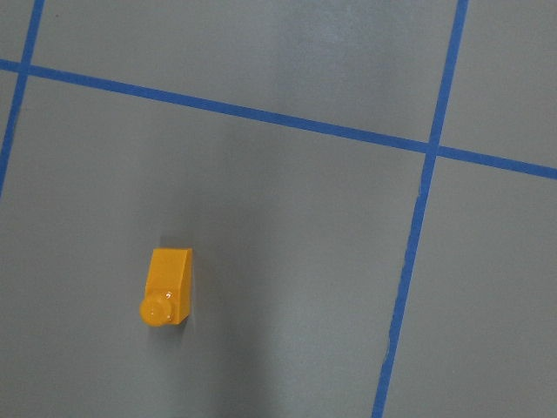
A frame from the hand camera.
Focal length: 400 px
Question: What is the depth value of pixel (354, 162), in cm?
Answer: About 38.1 centimeters.

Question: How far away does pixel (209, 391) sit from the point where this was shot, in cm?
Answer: About 38.0 centimeters.

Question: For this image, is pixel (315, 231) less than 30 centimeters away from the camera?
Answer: Nope.

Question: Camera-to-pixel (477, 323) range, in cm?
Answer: About 37.5 centimeters.

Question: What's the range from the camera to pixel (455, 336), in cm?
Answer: About 37.5 centimeters.

